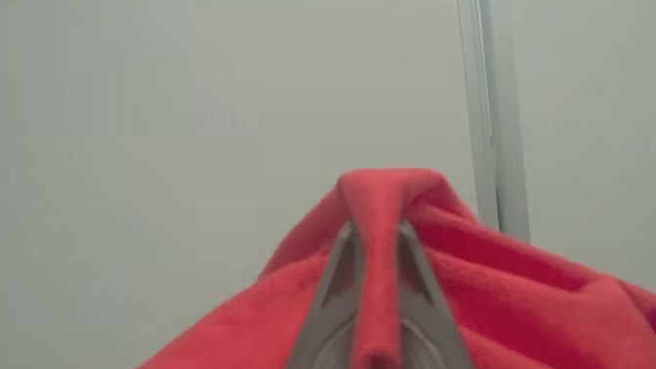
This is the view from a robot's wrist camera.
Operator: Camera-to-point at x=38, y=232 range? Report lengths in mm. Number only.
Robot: 515
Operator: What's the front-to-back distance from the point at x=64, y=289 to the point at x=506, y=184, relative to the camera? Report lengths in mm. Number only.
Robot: 93
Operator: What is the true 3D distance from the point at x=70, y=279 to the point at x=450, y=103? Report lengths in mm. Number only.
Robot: 464
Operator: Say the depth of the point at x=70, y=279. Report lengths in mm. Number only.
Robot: 517
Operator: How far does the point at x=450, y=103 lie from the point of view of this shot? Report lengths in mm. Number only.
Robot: 591
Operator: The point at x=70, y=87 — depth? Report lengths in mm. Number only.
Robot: 525
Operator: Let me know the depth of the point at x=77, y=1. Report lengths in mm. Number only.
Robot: 527
